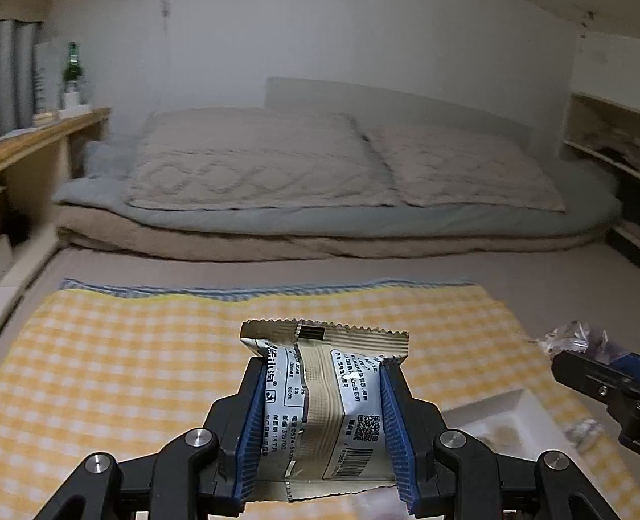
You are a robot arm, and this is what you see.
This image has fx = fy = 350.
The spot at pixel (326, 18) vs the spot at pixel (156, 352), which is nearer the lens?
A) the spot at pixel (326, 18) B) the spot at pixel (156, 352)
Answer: B
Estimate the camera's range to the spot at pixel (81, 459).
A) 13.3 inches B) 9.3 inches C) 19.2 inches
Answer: A
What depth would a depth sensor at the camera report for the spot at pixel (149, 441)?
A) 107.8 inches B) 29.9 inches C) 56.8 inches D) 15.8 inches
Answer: D
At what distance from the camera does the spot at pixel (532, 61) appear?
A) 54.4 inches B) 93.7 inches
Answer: A
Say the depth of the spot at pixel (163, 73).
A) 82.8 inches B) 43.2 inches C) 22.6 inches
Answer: B
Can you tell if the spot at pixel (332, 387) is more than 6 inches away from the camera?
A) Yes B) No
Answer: B
